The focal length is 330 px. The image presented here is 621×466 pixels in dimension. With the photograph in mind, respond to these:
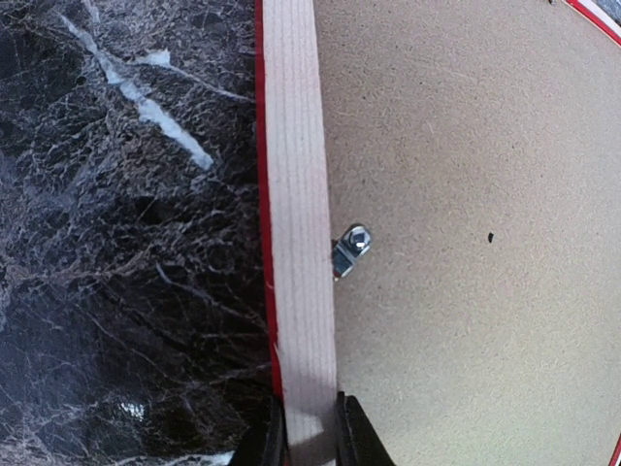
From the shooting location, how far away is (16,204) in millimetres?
80

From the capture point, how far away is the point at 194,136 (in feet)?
0.314

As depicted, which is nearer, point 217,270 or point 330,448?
point 330,448

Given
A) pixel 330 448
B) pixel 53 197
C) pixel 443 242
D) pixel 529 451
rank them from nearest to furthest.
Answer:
pixel 330 448 → pixel 53 197 → pixel 443 242 → pixel 529 451

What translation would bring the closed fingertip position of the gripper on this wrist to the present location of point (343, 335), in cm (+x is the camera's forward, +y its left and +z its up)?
(0.8, -1.0, 2.2)

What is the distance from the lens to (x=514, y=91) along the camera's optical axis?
0.114 m

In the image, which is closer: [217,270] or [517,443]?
[217,270]

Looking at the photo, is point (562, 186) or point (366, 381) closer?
point (366, 381)

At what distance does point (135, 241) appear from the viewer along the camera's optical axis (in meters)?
0.092

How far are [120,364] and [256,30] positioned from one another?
11.4cm

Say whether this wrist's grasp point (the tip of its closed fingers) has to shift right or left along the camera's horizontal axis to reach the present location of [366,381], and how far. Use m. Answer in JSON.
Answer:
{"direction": "right", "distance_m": 0.019}

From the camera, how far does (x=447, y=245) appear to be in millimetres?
108

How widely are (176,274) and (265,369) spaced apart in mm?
42

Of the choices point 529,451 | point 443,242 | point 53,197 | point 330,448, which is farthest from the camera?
point 529,451

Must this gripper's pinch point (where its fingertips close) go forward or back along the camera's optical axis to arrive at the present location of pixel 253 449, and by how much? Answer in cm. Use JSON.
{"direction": "back", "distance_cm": 3.0}

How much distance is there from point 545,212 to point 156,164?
156mm

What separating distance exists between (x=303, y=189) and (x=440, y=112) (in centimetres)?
6.5

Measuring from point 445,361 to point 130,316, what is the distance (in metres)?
0.110

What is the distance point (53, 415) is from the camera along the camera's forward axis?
8.3 centimetres

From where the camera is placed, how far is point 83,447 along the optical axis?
85 mm

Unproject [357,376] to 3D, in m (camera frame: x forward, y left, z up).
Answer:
(0.102, -0.018, -0.047)

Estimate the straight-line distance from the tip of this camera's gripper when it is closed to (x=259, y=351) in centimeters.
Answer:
2.5

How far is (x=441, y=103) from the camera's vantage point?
0.349 ft

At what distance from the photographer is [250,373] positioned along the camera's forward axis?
101 millimetres

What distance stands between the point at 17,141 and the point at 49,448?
0.111 meters

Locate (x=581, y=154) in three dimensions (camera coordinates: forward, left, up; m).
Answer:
(0.128, -0.146, 0.041)

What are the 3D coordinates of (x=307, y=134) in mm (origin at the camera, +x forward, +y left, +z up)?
(79, -1, 24)
